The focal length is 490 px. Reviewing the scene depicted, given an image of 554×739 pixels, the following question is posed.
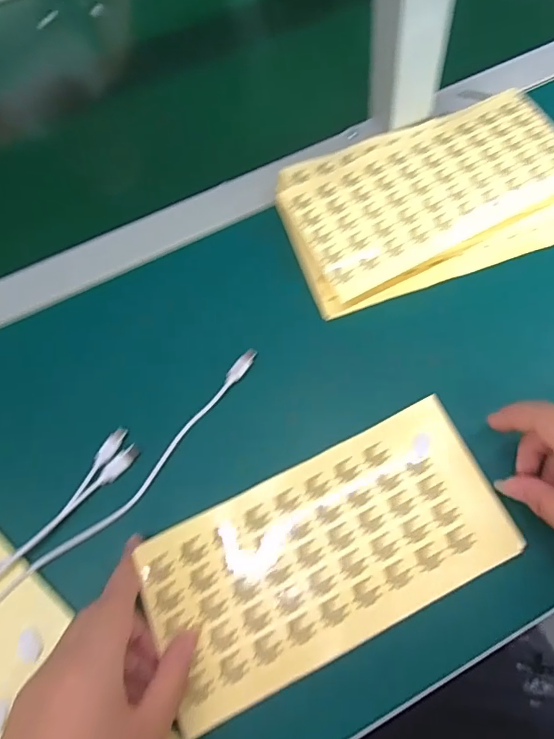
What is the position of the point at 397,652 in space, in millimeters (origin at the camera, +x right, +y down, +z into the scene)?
(72, 162, 303)

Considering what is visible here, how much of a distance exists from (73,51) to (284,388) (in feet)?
4.124

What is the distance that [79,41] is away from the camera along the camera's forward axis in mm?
1207

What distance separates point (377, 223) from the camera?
1.180ft

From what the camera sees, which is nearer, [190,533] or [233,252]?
[190,533]

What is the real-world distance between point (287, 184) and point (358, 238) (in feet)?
0.256

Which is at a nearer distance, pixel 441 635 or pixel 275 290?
pixel 441 635

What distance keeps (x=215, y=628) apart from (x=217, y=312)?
0.721 ft

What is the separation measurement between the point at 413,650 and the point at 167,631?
0.143 m

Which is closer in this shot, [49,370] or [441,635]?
[441,635]

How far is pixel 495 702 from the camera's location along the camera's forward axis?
40.5cm

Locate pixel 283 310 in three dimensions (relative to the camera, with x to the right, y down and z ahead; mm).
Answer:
(7, -54, 430)

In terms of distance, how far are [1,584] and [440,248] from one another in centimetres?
37.0

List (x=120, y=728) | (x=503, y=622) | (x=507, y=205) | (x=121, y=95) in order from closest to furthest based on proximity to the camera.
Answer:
(x=120, y=728)
(x=503, y=622)
(x=507, y=205)
(x=121, y=95)

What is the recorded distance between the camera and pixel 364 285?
358 millimetres

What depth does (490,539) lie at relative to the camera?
30.7cm

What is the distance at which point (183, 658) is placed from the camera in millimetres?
294

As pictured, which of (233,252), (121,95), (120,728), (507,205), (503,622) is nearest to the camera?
(120,728)

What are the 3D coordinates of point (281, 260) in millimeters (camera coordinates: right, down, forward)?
(5, -96, 421)

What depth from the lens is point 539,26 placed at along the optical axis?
1.487 meters

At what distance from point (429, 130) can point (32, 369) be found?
14.65 inches

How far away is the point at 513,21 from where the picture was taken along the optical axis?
1485mm

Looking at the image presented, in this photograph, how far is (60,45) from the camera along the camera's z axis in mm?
1200
